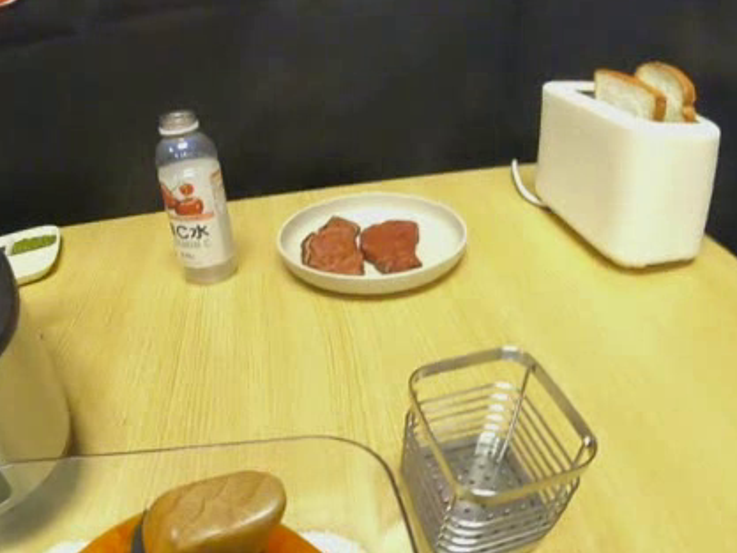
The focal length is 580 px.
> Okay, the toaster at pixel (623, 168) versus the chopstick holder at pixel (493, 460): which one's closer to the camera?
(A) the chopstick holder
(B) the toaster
(A) the chopstick holder
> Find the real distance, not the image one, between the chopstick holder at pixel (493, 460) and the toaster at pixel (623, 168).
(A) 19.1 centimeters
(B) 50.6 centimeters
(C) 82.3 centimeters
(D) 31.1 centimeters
(D) 31.1 centimeters
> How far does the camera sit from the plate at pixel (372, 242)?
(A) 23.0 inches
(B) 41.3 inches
(A) 23.0 inches
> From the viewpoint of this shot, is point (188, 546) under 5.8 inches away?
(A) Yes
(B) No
(A) Yes
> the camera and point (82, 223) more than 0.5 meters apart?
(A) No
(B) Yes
(B) Yes
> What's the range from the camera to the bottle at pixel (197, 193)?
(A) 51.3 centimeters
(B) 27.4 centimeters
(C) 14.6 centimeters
(A) 51.3 centimeters
